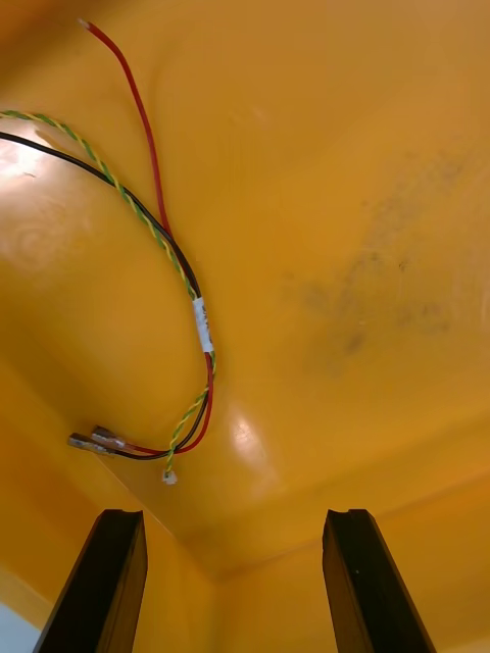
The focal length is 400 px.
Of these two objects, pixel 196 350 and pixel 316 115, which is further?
pixel 196 350

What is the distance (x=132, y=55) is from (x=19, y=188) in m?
0.061

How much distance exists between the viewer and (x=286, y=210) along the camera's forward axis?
0.491 feet

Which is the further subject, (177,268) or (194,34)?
(177,268)

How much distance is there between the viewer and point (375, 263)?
0.159 m

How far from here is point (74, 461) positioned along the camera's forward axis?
19.0 cm

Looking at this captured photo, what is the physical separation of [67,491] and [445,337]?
0.591ft

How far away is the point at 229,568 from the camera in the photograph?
0.238 metres

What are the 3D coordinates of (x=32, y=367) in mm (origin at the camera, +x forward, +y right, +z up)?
(178, -91, -19)

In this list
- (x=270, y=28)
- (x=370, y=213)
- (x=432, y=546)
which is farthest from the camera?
(x=432, y=546)

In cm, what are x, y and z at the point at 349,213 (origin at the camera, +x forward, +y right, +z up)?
(15.0, 4.2, 4.2)

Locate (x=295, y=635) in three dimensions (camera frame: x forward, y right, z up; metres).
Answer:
(0.199, 0.030, -0.155)

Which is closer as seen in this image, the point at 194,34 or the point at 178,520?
the point at 194,34

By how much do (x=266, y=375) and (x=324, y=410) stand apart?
34 millimetres

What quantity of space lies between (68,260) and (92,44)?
74 mm

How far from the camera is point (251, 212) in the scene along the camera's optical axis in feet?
0.491

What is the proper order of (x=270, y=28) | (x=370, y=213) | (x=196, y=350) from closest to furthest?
(x=270, y=28), (x=370, y=213), (x=196, y=350)

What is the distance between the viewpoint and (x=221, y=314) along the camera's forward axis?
0.168m

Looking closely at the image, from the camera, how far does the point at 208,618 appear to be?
220 millimetres

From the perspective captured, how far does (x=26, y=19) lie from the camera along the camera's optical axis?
122mm

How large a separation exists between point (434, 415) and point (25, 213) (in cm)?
19.8

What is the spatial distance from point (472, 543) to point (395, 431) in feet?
0.216

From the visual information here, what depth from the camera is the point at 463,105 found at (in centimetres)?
13.5
